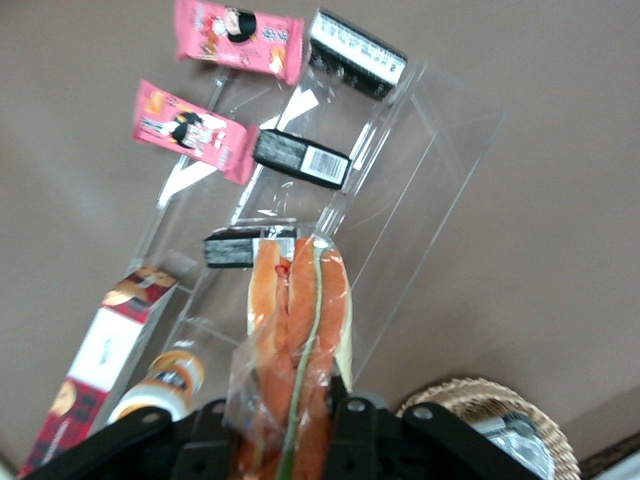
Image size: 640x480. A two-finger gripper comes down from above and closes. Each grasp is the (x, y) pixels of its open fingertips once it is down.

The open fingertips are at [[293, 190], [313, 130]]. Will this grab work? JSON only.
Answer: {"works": true}

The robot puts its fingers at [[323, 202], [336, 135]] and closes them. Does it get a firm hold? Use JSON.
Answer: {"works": true}

